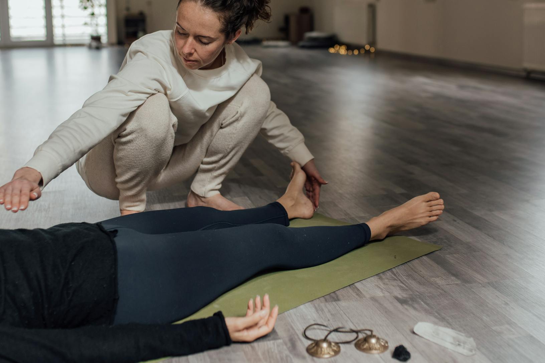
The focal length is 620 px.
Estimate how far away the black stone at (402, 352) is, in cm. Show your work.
Endpoints: (391, 354), (410, 354)
True size ≈ 3.5 cm
Size in pixels = 410 − 391 = 19 px
Distance = focal length × true size ÷ size in pixels = 620 × 3.5 ÷ 19 = 114.2 cm
